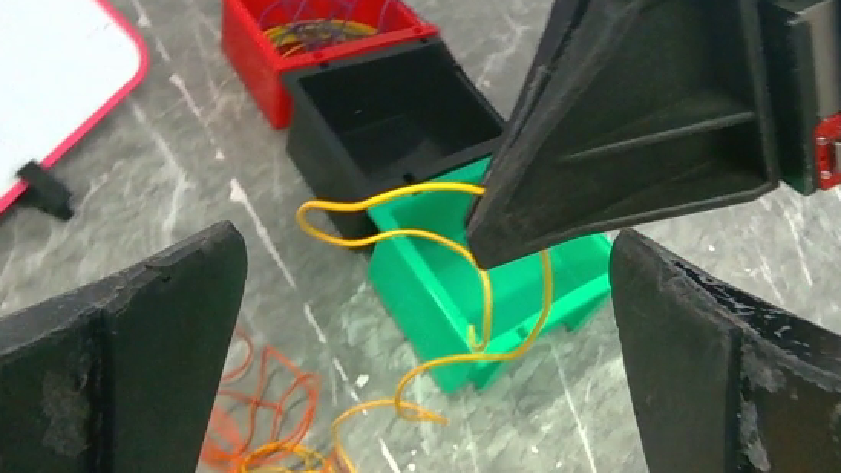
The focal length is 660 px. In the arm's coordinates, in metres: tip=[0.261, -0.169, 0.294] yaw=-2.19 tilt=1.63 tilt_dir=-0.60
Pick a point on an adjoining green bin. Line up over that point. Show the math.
Adjoining green bin: at (423, 279)
Spot straight below the gripper: below the image
Offset right in the image ≈ 0.047 m
Offset up in the image ≈ 0.122 m
Image right, in the arm's axes = (cos(yaw), sin(yaw)) = (cos(-2.19), sin(-2.19)) = (-0.580, -0.814)
Image up, in the arm's axes = (-sin(yaw), cos(yaw)) = (0.814, -0.580)
Move = offset right × image right + offset up × image up = 0.047 × (-0.580, -0.814) + 0.122 × (0.814, -0.580) = (0.072, -0.109) m
Target = tip + move = (0.261, -0.169) + (0.072, -0.109) = (0.333, -0.278) m
Length of the move = √(0.072² + (-0.109)²) = 0.131 m
Lined up before the move (within 0.02 m)? 0.131 ≥ 0.02, so no
